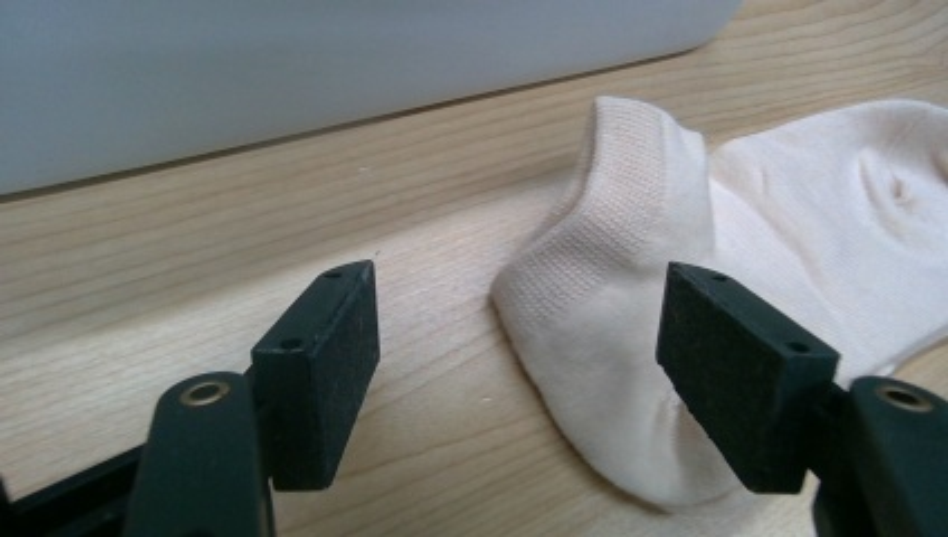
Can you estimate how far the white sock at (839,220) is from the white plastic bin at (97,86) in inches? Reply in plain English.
I'd say 8.8 inches.
